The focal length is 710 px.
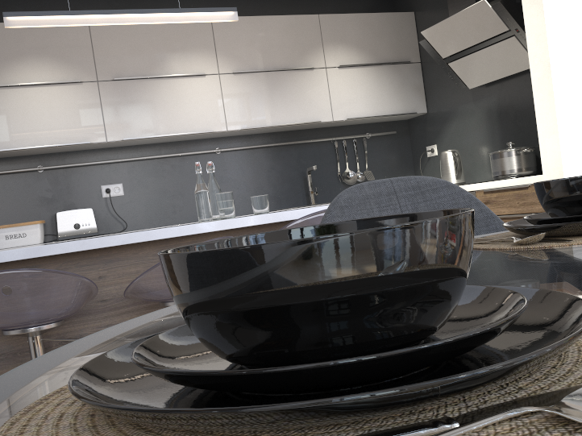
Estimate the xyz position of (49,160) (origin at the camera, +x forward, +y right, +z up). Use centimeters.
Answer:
(494, -163, 39)

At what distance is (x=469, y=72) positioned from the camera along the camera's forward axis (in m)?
4.83

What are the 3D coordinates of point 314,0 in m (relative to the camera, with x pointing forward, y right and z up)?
(5.68, 0.19, 1.71)

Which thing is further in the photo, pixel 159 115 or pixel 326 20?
pixel 326 20

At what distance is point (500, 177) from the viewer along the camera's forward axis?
4433mm

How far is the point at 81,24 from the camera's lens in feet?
10.2

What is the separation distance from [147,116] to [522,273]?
4.44 m

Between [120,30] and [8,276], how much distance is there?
9.32 ft

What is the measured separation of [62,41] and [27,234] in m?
1.25

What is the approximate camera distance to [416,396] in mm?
245

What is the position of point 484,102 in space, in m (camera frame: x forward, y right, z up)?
(4.96, 1.35, 0.80)

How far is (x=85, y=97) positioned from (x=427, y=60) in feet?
8.43

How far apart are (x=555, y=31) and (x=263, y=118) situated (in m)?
2.24

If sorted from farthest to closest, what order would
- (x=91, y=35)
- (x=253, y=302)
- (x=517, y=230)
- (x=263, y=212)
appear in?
(x=91, y=35)
(x=263, y=212)
(x=517, y=230)
(x=253, y=302)

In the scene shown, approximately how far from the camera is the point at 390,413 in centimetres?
25

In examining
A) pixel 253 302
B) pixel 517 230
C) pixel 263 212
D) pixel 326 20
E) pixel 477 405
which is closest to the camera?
pixel 477 405

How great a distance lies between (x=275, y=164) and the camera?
5511 mm

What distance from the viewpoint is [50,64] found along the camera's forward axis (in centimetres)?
466

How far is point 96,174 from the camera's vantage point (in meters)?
5.04

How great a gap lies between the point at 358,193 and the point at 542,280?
83 centimetres

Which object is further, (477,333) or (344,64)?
(344,64)

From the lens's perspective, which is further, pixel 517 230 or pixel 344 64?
pixel 344 64

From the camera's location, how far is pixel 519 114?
4.63 metres
